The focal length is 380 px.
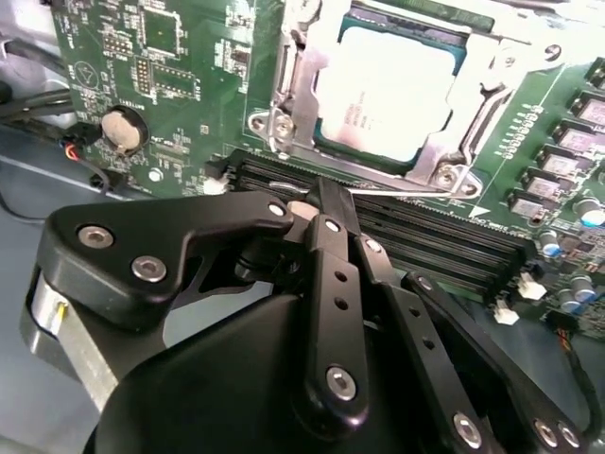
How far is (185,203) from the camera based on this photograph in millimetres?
94

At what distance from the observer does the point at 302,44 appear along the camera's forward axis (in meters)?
0.134

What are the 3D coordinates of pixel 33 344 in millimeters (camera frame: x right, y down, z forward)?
(-57, 26, 79)

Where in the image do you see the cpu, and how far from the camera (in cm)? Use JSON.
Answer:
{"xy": [387, 89], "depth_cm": 13.4}

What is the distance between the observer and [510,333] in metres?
0.188

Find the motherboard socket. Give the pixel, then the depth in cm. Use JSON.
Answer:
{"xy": [285, 86], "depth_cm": 14.5}

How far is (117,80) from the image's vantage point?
0.170m

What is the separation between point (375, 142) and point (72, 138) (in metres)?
0.144

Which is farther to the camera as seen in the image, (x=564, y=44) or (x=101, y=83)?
(x=101, y=83)

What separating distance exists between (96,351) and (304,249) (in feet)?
0.200

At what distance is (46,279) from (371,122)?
0.115 metres

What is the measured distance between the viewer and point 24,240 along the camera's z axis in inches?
6.90

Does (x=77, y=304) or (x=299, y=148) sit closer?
(x=77, y=304)

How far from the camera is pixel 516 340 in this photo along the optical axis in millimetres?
185

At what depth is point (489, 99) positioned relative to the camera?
129 mm

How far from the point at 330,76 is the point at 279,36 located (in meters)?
0.025

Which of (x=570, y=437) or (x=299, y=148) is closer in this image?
(x=570, y=437)

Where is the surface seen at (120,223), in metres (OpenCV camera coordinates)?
(-0.038, 0.000, 0.078)

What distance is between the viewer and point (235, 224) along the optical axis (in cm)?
9.8
